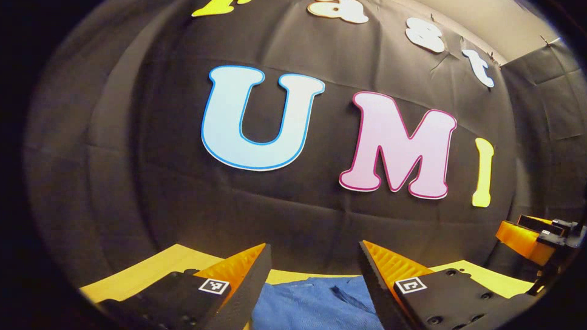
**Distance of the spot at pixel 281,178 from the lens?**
I'd say 18in.

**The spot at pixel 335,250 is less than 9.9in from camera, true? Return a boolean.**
false

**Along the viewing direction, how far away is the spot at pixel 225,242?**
Close to 18in.

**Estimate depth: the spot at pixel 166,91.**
Maybe 17in.

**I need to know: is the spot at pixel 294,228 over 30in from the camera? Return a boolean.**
false

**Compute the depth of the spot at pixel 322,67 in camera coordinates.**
17in or so.

